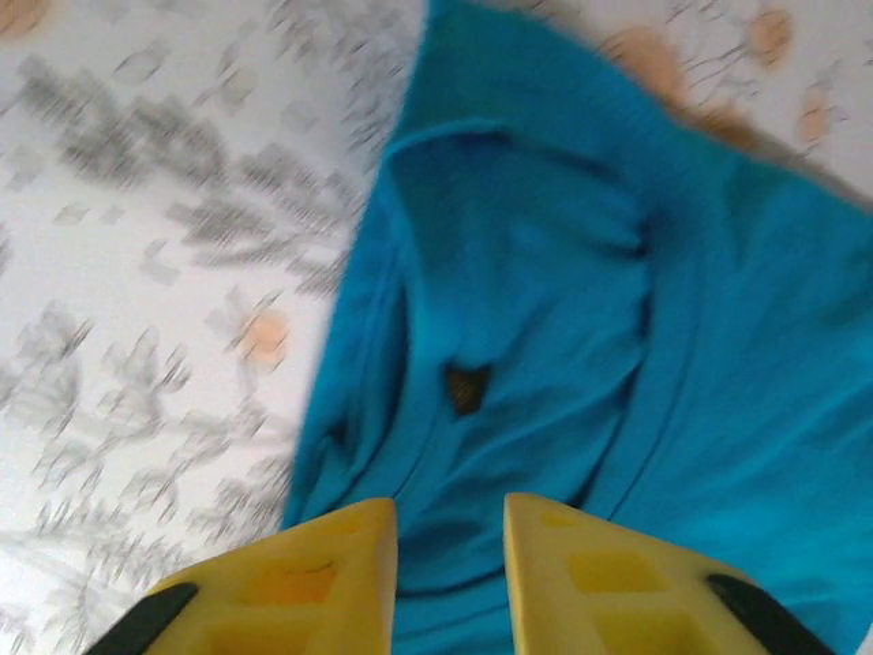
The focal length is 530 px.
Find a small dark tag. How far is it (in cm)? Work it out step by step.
Pixel: (464, 389)
Opposite edges: (448, 390), (484, 390)
Size in pixels = 484 - 448 = 36 px
Real size: about 1.1 cm
Depth = focal length * real size / size in pixels = 530 * 1.1 / 36 = 16.2 cm
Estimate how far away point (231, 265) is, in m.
0.150
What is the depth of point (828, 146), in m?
0.203
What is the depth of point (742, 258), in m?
0.179
